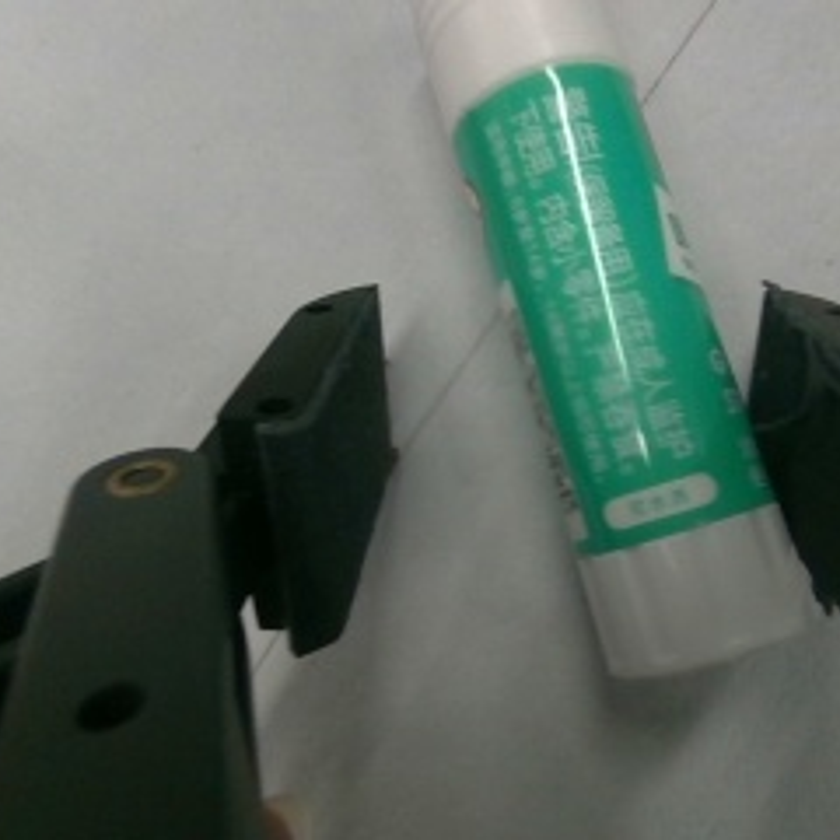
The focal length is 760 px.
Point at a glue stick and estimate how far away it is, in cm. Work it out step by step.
Pixel: (610, 334)
Opposite edges: (523, 349), (702, 289)
Span in pixels = sqrt((702 - 523)^2 + (349 - 289)^2) = 189 px
Actual span: about 2.2 cm
Distance from the camera = focal length * actual span / span in pixels = 760 * 2.2 / 189 = 8.8 cm
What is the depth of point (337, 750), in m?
0.097
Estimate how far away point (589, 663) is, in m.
0.100
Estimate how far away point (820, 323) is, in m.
0.083
